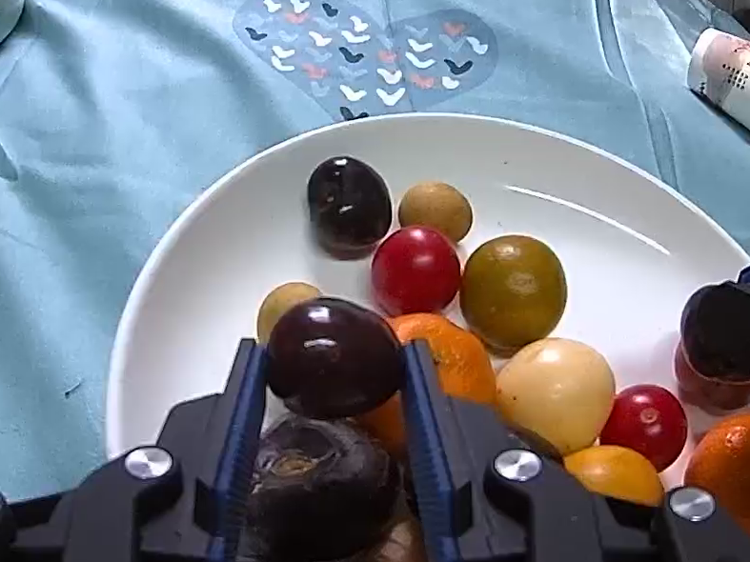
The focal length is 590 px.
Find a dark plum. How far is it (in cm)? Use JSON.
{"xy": [349, 195], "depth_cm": 21.1}
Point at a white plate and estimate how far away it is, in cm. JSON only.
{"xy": [635, 247], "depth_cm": 23.5}
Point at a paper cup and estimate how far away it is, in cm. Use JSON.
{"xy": [746, 79], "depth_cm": 32.8}
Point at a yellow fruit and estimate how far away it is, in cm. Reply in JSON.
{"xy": [556, 384], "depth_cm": 15.3}
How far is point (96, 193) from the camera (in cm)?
23.6
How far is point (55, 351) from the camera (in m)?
0.18
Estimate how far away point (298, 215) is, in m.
0.22
